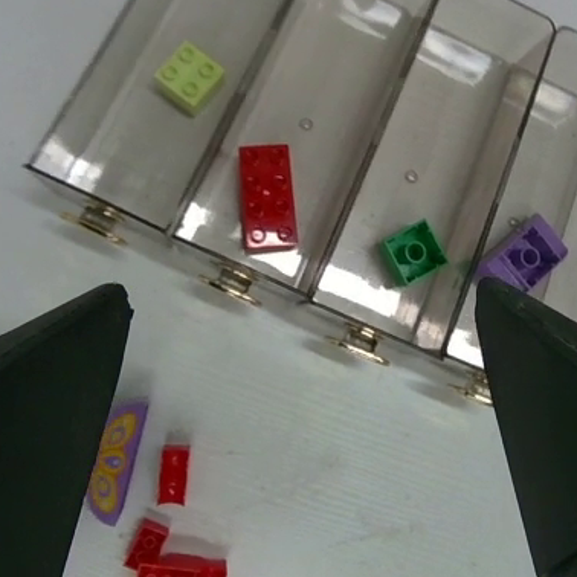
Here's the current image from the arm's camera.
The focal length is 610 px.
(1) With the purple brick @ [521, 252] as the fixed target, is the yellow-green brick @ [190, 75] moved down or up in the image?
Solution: down
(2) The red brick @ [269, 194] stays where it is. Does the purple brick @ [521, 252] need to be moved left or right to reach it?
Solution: left
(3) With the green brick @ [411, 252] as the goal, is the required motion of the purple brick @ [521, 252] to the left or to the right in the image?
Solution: left
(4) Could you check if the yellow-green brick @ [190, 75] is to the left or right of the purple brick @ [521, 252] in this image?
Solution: left
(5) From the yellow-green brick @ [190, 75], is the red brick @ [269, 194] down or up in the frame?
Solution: down
